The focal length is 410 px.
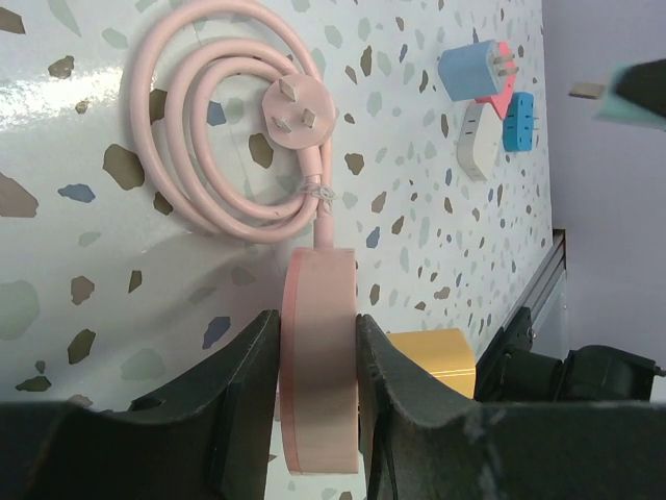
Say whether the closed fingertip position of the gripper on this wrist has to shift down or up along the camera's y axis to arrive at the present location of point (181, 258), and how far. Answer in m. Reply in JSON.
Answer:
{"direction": "up", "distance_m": 0.022}

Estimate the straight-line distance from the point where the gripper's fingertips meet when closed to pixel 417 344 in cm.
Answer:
4.1

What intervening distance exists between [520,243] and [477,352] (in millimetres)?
168

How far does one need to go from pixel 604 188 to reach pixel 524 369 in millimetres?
323

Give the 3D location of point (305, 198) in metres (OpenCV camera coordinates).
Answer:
(-0.018, -0.029, 0.212)

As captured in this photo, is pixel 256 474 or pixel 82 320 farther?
pixel 82 320

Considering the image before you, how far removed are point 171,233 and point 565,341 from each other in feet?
2.517

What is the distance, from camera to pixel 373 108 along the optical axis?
28.1 centimetres

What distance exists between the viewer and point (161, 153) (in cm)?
17.7

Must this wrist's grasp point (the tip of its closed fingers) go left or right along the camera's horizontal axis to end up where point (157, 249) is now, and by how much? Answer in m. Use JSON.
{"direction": "left", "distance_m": 0.072}

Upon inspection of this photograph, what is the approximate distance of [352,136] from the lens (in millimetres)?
268

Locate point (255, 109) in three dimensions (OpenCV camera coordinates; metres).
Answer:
(-0.044, -0.074, 0.210)

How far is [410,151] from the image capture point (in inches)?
12.58

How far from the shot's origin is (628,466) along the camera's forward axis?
0.099ft

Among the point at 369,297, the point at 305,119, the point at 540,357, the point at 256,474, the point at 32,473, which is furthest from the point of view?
the point at 540,357

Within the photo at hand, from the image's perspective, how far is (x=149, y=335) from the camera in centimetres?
18.0

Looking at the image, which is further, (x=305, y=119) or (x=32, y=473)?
(x=305, y=119)

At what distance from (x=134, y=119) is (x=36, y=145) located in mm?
36

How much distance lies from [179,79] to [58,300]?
0.335ft

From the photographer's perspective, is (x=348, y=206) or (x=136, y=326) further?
(x=348, y=206)

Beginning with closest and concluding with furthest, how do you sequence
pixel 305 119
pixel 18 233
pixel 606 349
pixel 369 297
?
pixel 18 233 → pixel 305 119 → pixel 369 297 → pixel 606 349

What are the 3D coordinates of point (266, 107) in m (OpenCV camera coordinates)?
(-0.036, -0.072, 0.202)

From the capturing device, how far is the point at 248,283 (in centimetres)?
21.7

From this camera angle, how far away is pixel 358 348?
0.105m

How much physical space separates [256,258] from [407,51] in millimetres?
201

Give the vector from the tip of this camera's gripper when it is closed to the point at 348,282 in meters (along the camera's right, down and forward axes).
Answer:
(0.011, -0.013, 0.004)

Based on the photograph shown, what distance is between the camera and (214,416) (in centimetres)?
6.6
